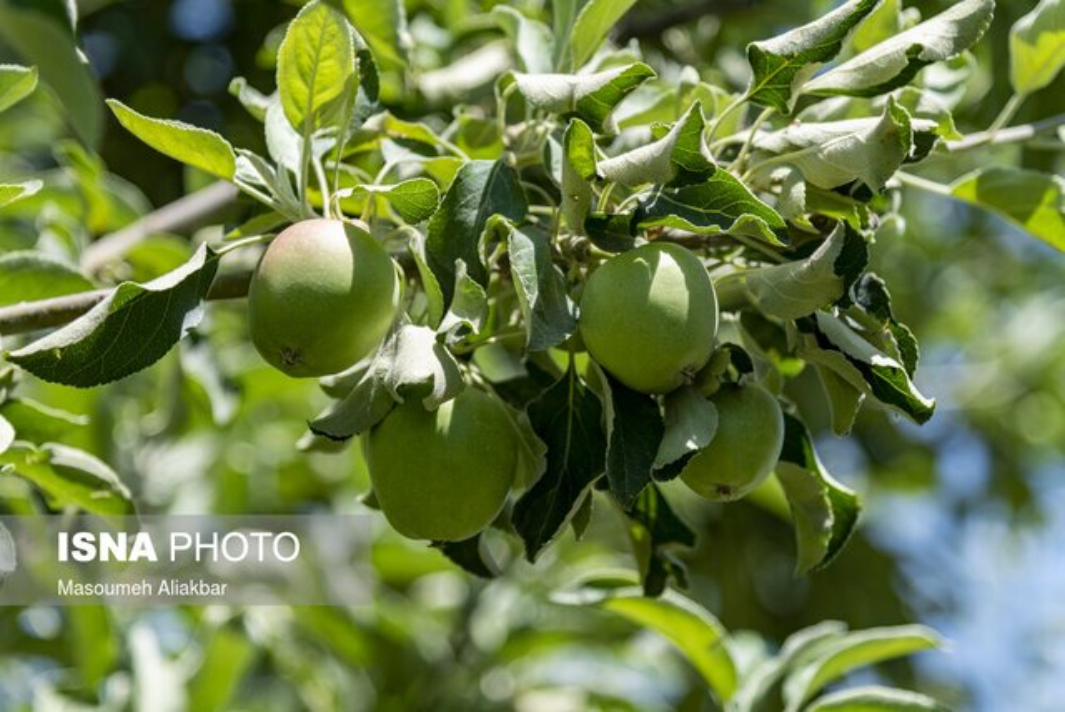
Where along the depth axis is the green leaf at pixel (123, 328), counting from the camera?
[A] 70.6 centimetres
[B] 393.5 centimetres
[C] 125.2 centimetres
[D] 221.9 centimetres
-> [A] 70.6 centimetres
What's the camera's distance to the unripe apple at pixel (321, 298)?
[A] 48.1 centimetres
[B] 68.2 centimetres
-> [B] 68.2 centimetres
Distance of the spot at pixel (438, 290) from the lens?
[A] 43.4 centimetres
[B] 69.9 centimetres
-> [B] 69.9 centimetres
